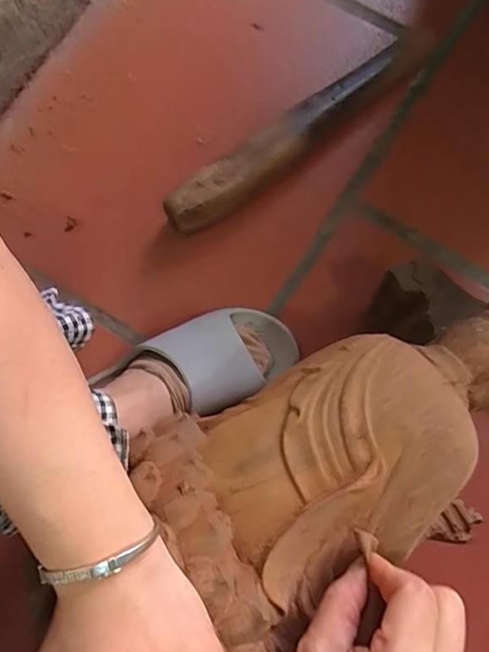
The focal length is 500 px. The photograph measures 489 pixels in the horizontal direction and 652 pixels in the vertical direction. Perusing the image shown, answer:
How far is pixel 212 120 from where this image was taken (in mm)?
629

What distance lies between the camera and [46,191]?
59.6 cm

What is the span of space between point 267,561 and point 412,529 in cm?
8.6

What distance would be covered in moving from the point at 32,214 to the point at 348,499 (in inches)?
19.03

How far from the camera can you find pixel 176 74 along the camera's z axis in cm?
64.3

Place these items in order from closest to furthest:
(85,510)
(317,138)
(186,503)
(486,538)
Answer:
1. (85,510)
2. (186,503)
3. (486,538)
4. (317,138)

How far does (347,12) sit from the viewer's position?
0.698 m

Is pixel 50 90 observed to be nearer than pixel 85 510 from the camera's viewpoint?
No

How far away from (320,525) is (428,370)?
0.399 ft

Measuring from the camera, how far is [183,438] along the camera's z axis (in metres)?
0.342

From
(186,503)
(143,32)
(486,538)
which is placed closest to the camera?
(186,503)

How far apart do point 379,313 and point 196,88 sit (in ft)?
1.267

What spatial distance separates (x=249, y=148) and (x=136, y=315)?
9.02 inches

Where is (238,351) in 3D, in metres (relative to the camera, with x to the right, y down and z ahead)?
(-0.006, 0.025, 0.490)

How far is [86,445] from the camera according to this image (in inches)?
9.06

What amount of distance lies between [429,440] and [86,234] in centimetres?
44.8

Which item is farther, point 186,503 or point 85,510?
point 186,503

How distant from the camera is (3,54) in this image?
58.6 centimetres

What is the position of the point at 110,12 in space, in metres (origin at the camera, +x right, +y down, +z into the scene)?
(-0.182, -0.427, 0.685)

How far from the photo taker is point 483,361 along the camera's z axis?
0.330 meters

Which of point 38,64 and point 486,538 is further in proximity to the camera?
point 38,64

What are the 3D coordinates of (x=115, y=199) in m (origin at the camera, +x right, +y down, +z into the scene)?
(-0.152, -0.149, 0.592)

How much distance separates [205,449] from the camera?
13.49 inches
